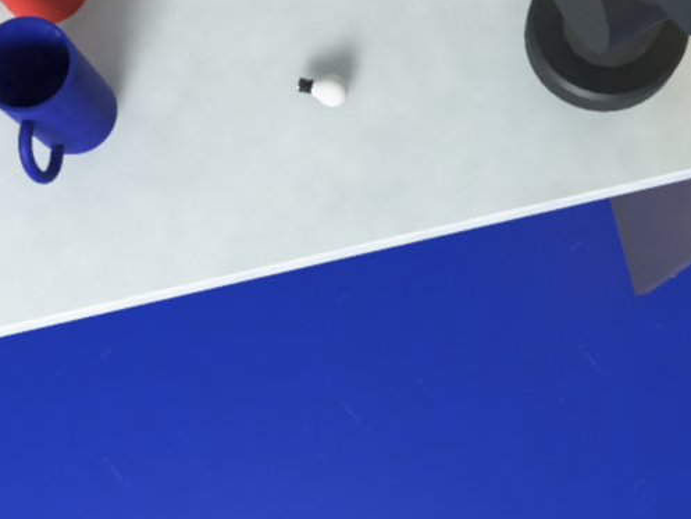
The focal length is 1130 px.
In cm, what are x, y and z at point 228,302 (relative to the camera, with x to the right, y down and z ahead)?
(-17.9, 6.6, 173.4)

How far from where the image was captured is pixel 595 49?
29.24 inches

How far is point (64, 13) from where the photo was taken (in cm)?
90.2

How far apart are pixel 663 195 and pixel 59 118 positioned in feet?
2.787

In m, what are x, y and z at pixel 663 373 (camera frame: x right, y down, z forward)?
(0.476, 0.170, 1.675)

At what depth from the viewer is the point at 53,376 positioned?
1733 millimetres

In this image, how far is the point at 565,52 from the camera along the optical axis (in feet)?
2.773

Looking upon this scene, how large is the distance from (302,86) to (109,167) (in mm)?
164

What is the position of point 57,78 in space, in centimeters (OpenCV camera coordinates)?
(-22.8, -14.3, 90.0)

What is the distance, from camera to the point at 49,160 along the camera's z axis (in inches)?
33.97

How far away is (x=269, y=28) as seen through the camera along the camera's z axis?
90.0cm

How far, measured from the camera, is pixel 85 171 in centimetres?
89.0

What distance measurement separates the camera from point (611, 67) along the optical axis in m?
0.841

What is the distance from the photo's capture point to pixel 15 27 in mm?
800
